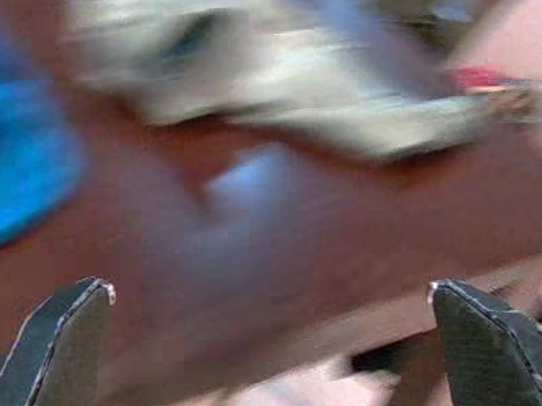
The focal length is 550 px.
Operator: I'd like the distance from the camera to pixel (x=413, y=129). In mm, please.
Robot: It's about 287 millimeters away.
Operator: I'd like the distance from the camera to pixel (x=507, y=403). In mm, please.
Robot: It's about 83 millimeters away.
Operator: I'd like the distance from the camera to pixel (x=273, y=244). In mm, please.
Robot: It's about 251 millimeters away.
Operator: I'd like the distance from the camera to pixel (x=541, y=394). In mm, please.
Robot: It's about 75 millimeters away.
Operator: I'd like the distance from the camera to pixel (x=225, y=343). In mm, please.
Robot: It's about 212 millimeters away.
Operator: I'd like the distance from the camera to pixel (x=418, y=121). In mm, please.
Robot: It's about 289 millimeters away.
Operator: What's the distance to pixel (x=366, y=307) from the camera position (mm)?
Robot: That's 230 millimeters.
